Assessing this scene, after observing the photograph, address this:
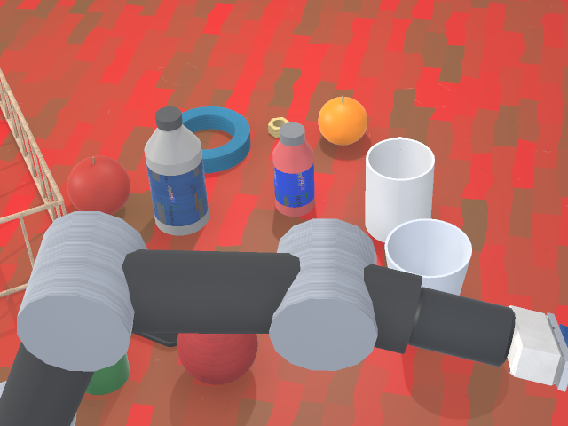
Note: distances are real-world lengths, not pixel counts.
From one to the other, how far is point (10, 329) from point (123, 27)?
0.632 meters

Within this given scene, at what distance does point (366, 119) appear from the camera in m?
1.416

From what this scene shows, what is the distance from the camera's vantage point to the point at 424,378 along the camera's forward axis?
113.6 cm

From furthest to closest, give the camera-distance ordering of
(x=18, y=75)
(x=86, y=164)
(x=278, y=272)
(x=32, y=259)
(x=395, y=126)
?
(x=18, y=75) → (x=395, y=126) → (x=86, y=164) → (x=32, y=259) → (x=278, y=272)

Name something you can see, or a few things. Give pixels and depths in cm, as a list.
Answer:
- bottle (176, 175): 125.6 cm

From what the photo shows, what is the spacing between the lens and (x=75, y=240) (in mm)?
792

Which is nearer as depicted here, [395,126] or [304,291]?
[304,291]

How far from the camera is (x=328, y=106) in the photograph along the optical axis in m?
1.412

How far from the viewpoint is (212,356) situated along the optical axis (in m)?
1.091

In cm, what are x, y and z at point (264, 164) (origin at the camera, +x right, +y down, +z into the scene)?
(-2.5, -6.3, 141.5)

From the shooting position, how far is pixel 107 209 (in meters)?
1.317

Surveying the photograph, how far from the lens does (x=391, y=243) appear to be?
116.3 centimetres

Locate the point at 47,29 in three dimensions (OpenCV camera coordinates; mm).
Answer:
(-366, -283, 1687)

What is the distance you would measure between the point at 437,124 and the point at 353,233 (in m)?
0.643

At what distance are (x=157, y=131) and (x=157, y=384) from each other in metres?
0.293

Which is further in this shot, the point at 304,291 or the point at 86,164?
the point at 86,164

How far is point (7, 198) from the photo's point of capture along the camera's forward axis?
1384mm

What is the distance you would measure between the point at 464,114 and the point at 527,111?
85mm
